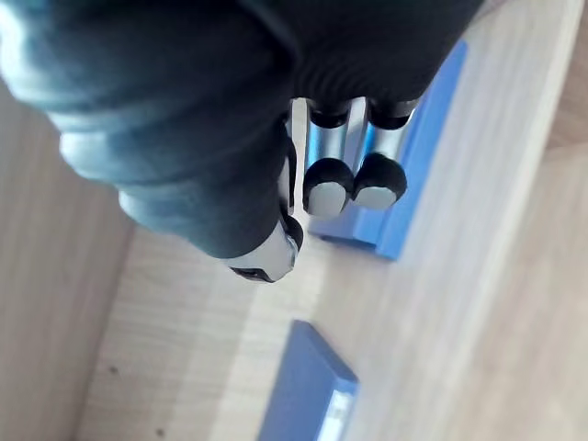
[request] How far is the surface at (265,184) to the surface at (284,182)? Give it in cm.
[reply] 1.9 cm
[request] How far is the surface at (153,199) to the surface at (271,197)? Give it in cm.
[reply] 3.0 cm
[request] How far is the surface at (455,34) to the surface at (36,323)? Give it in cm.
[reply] 35.9 cm
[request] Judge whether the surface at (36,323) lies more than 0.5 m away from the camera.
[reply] no
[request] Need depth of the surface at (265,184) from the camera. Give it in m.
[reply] 0.073 m
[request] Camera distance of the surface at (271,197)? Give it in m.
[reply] 0.078 m
